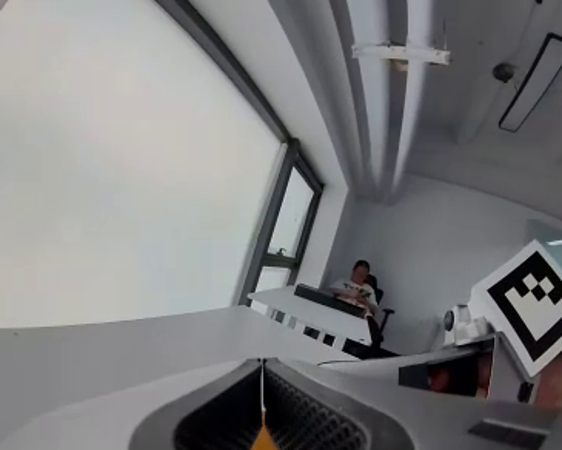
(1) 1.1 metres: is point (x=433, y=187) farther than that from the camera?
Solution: Yes.
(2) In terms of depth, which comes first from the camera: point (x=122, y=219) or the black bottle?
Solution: Not in frame.
